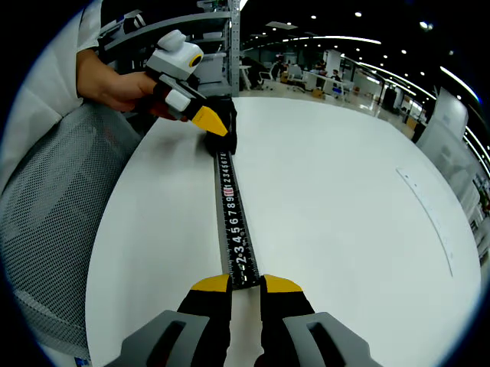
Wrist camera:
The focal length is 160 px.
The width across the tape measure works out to 2.7 centimetres.
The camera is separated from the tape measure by 14.3 centimetres.
